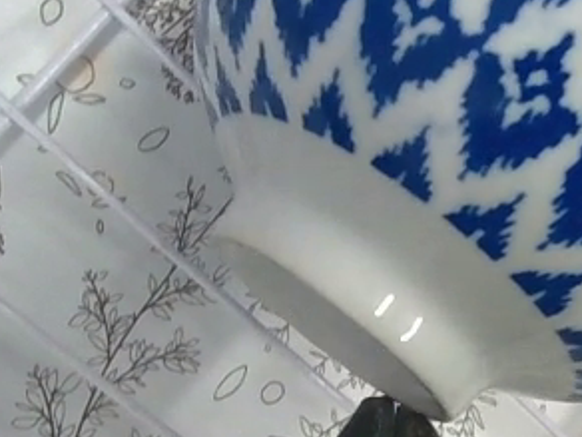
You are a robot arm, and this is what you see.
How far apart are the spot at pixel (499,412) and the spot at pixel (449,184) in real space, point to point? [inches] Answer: Approximately 5.9 inches.
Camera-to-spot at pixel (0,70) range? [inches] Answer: Estimated at 7.5 inches.
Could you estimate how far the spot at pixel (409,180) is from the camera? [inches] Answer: 3.7 inches, roughly.
